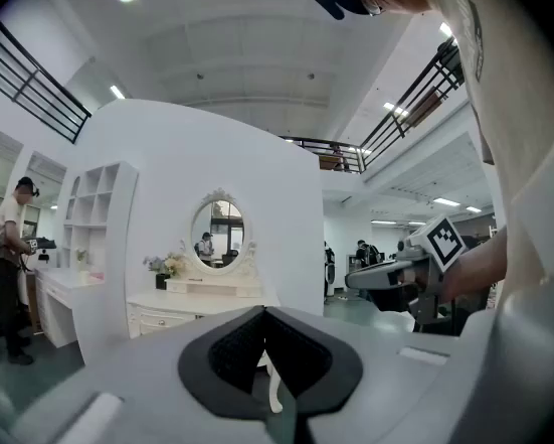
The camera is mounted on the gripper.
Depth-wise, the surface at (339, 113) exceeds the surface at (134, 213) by 2.5 meters.
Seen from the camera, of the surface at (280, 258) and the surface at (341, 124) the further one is the surface at (341, 124).
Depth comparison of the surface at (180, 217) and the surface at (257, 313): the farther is the surface at (180, 217).
